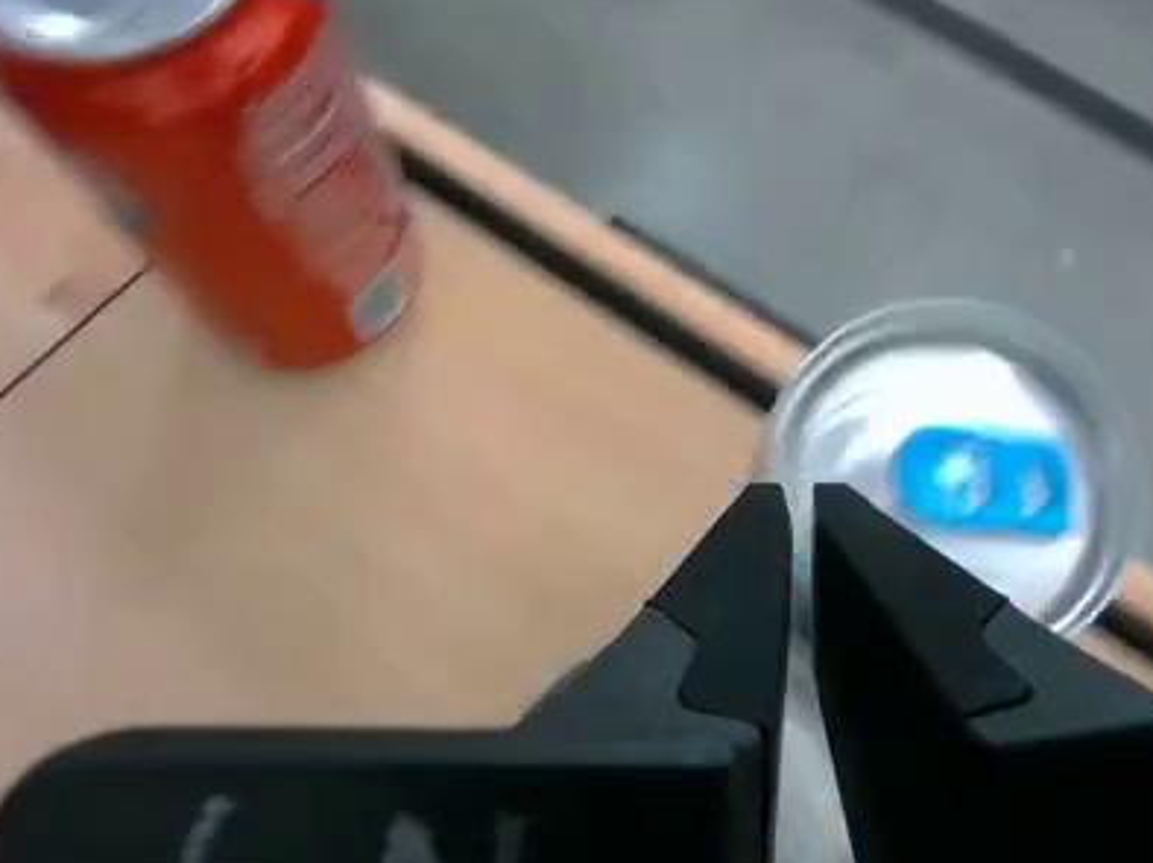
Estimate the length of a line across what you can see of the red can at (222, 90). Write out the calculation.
Actual size ≈ 5.5 cm
Edges: (92, 177), (331, 18)
Apparent size = √((331 - 92)² + (177 - 18)²) = 287 px
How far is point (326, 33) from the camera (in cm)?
19.1
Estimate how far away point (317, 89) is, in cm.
19.0
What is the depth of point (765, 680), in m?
0.06
